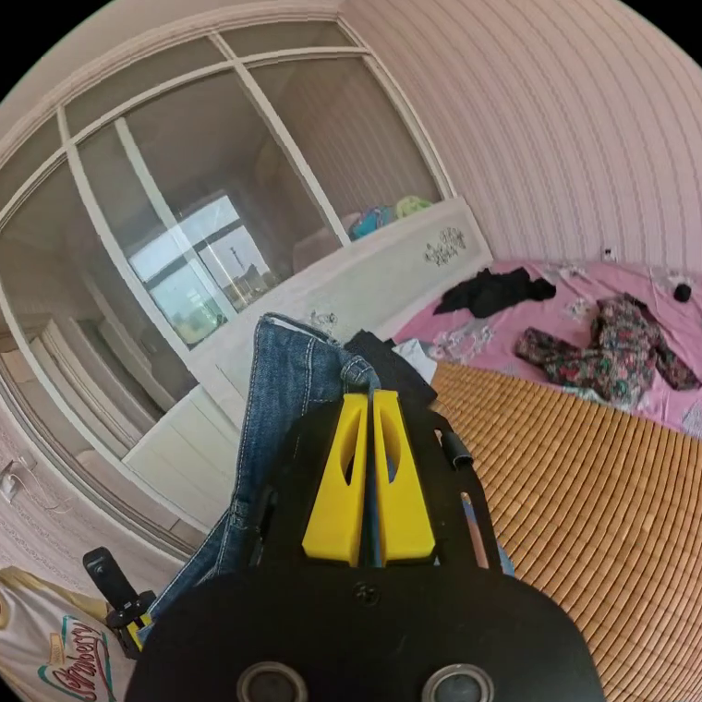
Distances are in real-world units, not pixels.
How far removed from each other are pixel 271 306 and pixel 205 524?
1290 mm

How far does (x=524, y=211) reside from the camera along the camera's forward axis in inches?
49.88

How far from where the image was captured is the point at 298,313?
1.191 meters

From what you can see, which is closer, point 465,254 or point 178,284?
point 178,284

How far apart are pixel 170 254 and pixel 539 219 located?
1959 millimetres

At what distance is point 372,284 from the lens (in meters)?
1.364

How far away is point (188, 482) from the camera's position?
3.667 ft

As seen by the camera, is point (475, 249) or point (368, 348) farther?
point (475, 249)

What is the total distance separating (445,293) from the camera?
1.573 m

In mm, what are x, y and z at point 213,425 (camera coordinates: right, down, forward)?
(-693, 347, 1158)

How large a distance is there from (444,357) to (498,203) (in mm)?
1132

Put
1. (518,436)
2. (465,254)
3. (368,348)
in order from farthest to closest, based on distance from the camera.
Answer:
(465,254) > (368,348) > (518,436)

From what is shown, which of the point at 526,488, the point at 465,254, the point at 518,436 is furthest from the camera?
the point at 465,254

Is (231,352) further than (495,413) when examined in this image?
Yes

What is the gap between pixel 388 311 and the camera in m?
1.429

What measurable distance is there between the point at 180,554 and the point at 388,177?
2.765m

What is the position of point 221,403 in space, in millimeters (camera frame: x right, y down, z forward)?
(-576, 212, 1048)

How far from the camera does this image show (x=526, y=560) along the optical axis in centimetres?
33.6

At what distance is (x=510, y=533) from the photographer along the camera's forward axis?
0.406 metres

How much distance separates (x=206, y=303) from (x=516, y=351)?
51.71 inches

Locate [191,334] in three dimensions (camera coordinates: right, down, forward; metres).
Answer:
(-0.714, -0.093, 1.050)

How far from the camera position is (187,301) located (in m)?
1.031

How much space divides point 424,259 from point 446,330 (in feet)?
1.660
